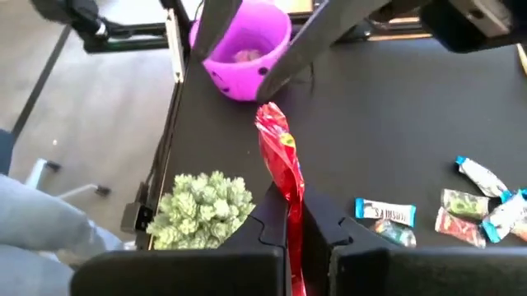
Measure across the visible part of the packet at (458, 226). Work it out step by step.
Physical size ≈ 7.1 cm
Endpoints: (436, 218), (482, 235)
Apparent size = sqrt((482 - 436)^2 + (235 - 218)^2) = 49 px
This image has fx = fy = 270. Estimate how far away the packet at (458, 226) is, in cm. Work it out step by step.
Distance = focal length * physical size / apparent size = 270 * 7.1 / 49 = 39.1 cm
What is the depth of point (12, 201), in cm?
65.3
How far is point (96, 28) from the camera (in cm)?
63.0
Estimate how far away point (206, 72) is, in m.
0.610
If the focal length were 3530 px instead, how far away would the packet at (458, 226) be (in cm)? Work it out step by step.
Distance = focal length * physical size / apparent size = 3530 * 7.1 / 49 = 511.5 cm
